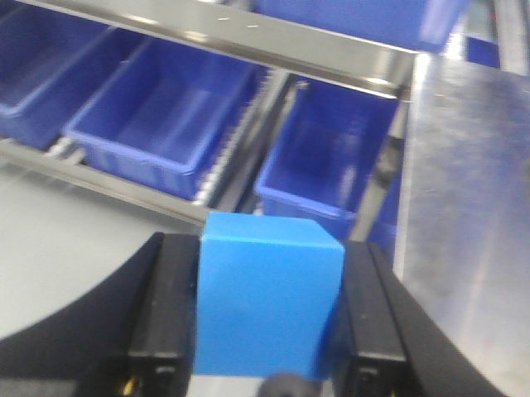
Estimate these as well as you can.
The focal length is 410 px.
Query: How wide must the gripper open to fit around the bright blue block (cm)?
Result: 3.3
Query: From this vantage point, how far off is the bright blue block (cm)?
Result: 10.0
